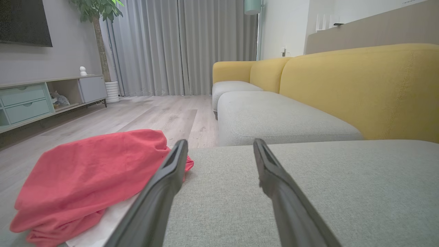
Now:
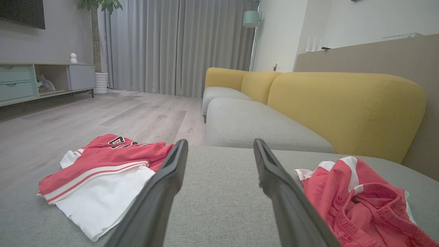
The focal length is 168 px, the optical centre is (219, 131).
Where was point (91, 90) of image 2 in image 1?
[103, 100]
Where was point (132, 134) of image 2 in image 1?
hidden
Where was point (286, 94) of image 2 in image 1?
[300, 79]
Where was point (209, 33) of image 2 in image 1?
[211, 27]
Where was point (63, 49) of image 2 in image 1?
[71, 63]
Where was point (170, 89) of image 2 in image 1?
[179, 89]
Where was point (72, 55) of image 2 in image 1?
[81, 68]
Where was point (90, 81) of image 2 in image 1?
[101, 92]
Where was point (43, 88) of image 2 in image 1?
[58, 103]
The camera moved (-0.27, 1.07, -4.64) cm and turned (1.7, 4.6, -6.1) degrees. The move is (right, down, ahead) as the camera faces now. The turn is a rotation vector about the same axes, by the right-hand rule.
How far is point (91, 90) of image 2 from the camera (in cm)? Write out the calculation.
Match in image 1: (103, 100)
Lens distortion: small
With the camera's turn undone = (103, 100) rotated by (-1.7, -4.6, 6.1) degrees = (87, 90)
Disparity in x = 87 - 91 = -4 px, too small to triangulate
Depth by eye ≈ 248.0 cm
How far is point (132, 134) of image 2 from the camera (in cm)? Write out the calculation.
Match in image 1: hidden, so can't triangulate
Depth by eye ≈ 141.5 cm
